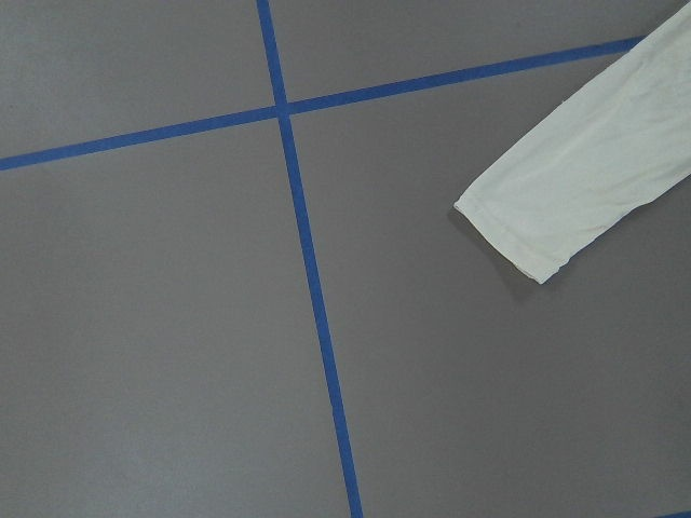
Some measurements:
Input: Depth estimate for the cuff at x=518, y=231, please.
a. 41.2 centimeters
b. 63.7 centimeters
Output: a
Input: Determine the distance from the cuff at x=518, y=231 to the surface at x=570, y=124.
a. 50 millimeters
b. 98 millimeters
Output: b
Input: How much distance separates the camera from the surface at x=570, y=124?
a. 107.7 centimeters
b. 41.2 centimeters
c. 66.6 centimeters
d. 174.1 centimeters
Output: b
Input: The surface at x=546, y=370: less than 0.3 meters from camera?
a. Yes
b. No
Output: b
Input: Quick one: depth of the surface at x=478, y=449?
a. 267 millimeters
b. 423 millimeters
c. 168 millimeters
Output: b
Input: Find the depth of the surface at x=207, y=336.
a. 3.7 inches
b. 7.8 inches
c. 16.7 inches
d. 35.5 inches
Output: c
